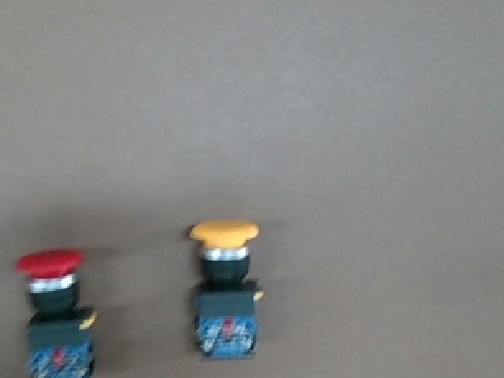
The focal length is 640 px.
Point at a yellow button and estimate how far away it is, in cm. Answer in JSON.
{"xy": [225, 234], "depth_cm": 37.6}
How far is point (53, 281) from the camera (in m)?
0.369
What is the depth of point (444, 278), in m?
0.408
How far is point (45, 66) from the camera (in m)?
0.378
